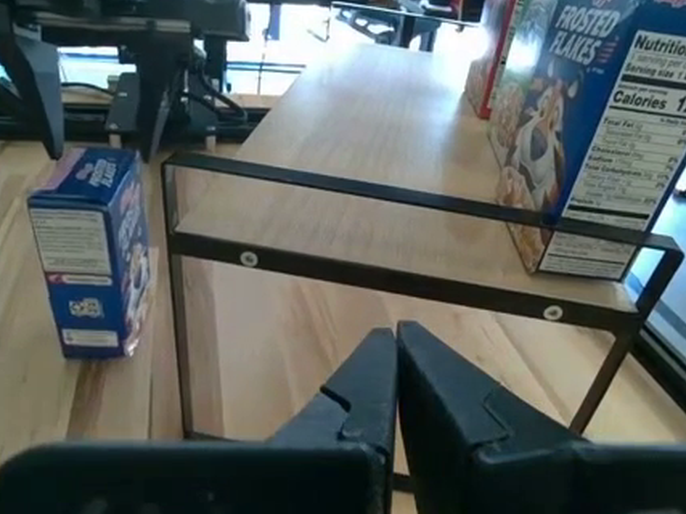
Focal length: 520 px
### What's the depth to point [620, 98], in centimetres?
17.8

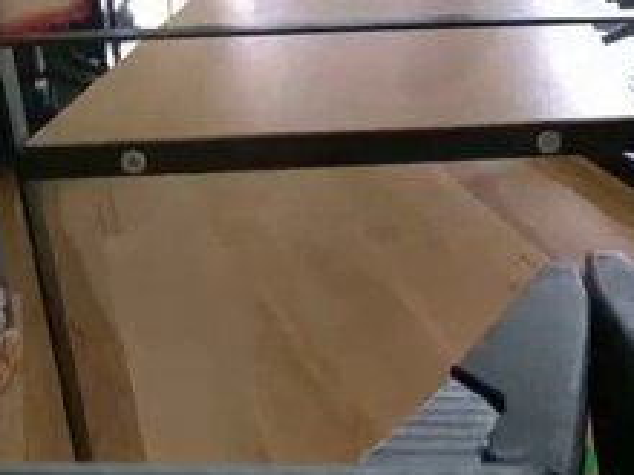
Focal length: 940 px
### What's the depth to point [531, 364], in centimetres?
7.4

